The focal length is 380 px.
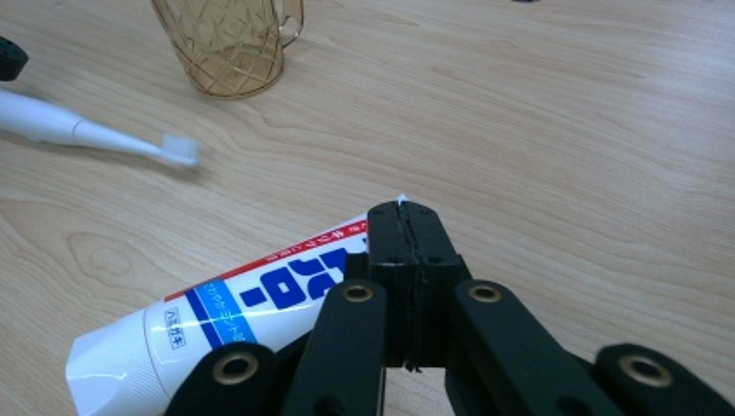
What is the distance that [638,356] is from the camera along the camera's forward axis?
2.22 inches

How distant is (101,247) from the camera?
0.635 feet

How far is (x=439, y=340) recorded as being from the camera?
80 millimetres

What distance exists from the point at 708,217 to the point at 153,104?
34.5cm

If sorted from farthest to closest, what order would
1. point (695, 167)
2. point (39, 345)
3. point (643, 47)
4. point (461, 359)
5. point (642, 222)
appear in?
1. point (643, 47)
2. point (695, 167)
3. point (642, 222)
4. point (39, 345)
5. point (461, 359)

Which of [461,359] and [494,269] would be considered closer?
[461,359]

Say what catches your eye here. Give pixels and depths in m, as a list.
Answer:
- bristles (181, 149): 0.227 m
- tube (234, 316): 0.136 m
- cup (227, 44): 0.241 m

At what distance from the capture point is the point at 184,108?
0.850ft

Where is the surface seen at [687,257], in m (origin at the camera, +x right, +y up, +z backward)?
(0.158, -0.025, -0.185)

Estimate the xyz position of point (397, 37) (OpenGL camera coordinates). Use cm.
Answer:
(2.5, 14.0, -30.8)

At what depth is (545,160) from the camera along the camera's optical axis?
224mm

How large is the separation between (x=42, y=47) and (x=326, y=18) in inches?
9.31

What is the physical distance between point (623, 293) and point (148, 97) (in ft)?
1.028

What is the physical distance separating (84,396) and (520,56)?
322 millimetres

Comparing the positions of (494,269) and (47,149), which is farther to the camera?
(47,149)

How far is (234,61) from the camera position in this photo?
0.816 ft

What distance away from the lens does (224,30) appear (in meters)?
0.234

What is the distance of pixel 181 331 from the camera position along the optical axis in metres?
0.130
